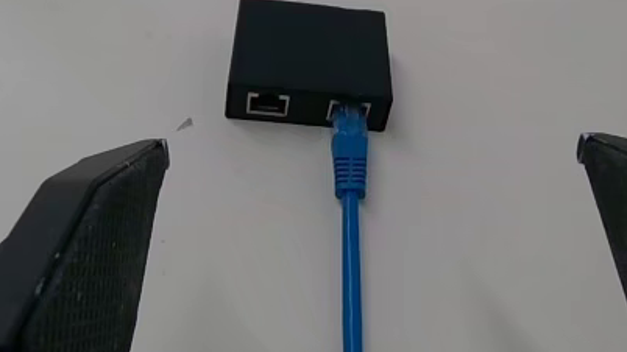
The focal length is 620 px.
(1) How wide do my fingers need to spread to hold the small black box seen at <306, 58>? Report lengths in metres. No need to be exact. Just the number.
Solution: 0.05
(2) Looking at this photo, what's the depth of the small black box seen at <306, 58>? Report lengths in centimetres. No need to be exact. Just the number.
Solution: 21
